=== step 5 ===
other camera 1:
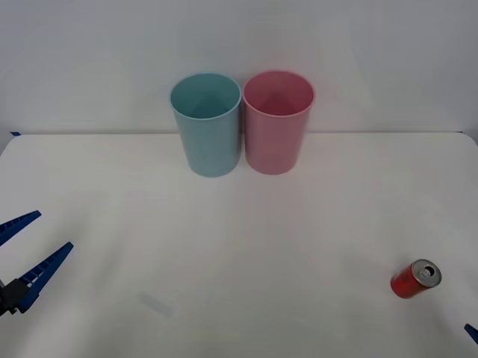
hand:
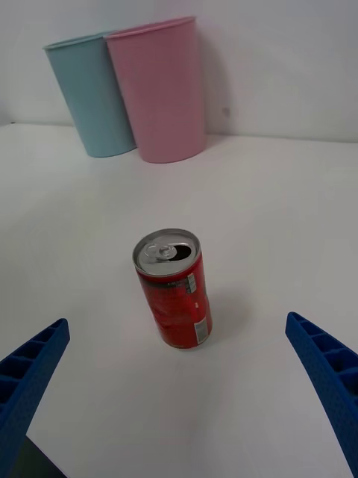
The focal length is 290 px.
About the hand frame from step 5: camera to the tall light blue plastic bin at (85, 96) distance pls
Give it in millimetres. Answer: 579 millimetres
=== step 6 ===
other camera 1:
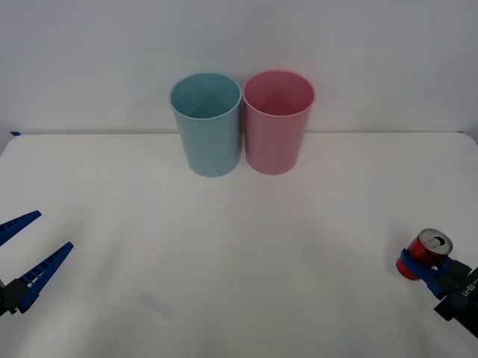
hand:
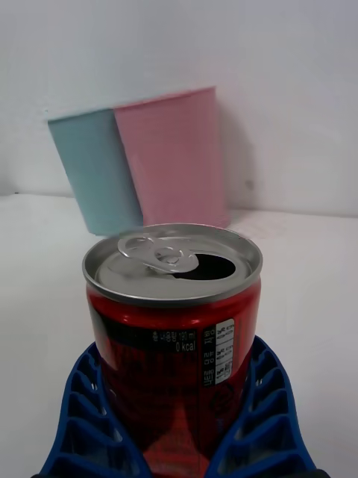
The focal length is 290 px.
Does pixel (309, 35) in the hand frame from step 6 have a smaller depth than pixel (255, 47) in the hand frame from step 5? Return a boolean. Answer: true
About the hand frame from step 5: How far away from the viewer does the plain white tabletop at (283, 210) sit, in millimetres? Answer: 403 millimetres
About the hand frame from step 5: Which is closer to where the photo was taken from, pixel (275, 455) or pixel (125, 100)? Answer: pixel (275, 455)
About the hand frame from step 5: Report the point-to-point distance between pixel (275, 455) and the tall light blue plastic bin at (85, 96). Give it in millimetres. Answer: 628 millimetres
